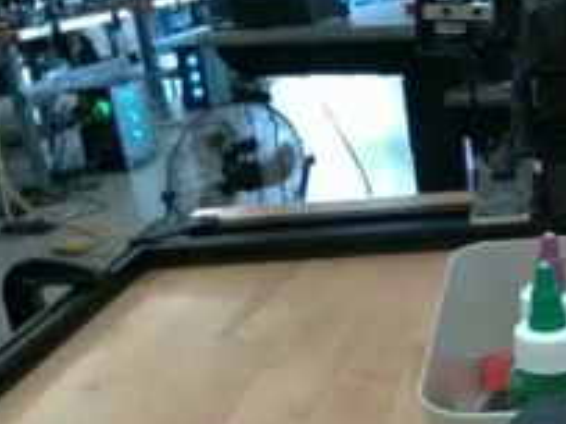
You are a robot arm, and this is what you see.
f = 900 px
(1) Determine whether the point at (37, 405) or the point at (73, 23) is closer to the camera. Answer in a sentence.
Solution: Of the point at (37, 405) and the point at (73, 23), the camera is closer to the point at (37, 405).
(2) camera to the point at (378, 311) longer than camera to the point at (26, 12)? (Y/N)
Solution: N.
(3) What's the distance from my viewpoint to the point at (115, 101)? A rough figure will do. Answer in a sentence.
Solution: The distance from the camera to the point at (115, 101) comes out to 466 centimeters.
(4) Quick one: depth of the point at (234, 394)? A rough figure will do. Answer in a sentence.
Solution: From where the picture was taken, the point at (234, 394) is about 55 centimeters away.
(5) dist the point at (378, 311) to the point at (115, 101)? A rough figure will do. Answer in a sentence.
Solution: As the crow flies, the point at (378, 311) to the point at (115, 101) is 415 centimeters.
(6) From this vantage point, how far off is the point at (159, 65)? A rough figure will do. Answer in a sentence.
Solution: Seen from the camera, the point at (159, 65) lies at a depth of 497 centimeters.
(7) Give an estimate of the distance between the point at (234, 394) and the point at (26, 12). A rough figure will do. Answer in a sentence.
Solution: In the real scene, the point at (234, 394) and the point at (26, 12) are separated by 423 centimeters, point to point.
